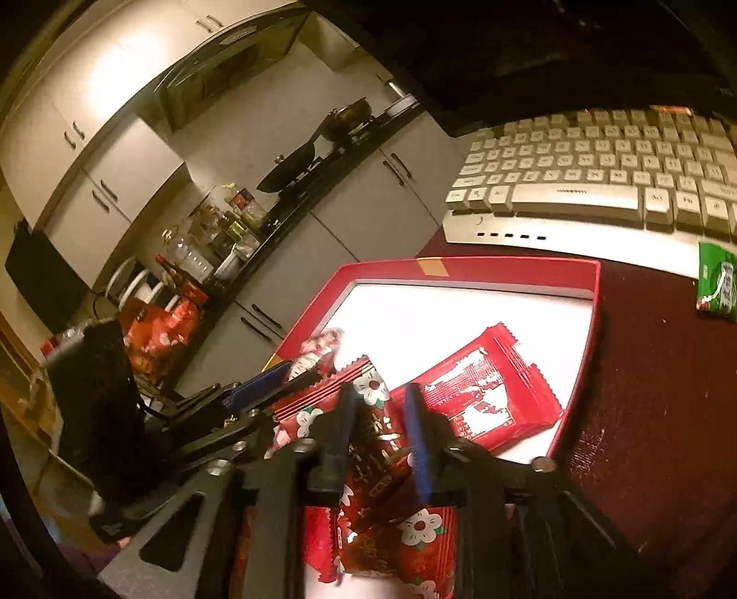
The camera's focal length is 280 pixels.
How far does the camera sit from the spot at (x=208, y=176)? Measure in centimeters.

about 106.4 cm

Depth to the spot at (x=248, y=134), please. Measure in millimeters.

about 1103 mm

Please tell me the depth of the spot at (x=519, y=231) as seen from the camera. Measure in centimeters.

about 19.5 cm

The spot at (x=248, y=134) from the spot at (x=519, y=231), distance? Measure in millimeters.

about 1460 mm

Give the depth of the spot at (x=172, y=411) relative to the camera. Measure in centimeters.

about 16.8 cm

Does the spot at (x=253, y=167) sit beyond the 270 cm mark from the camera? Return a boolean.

false

